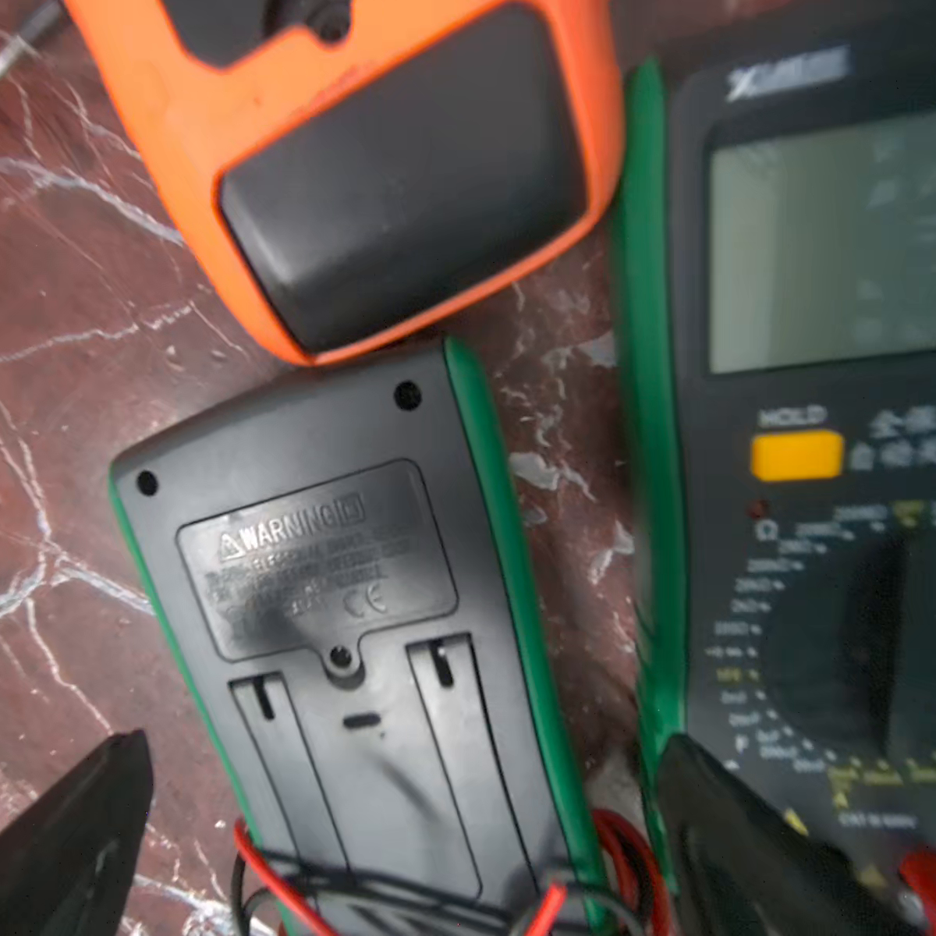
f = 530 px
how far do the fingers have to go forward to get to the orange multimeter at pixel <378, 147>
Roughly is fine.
Estimated 1 inch.
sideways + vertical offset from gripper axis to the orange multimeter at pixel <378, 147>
Go 0.3 cm left and 9.2 cm up.
